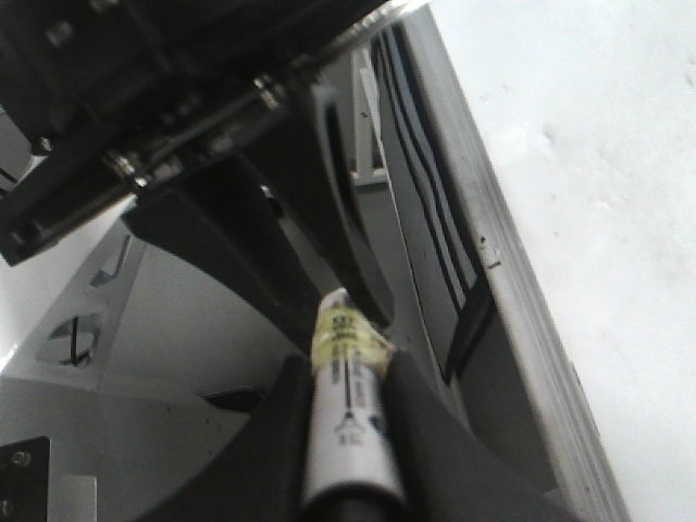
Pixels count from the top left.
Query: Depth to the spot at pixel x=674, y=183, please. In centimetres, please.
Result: About 19.3 cm.
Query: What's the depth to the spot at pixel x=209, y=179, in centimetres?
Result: About 14.9 cm.
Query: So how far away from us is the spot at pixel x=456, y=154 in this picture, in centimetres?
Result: About 26.8 cm.
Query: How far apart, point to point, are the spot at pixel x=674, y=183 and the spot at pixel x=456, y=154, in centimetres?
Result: About 10.1 cm.
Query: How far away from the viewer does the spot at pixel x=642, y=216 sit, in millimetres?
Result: About 199 mm.
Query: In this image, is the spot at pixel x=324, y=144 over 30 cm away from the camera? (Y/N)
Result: N.
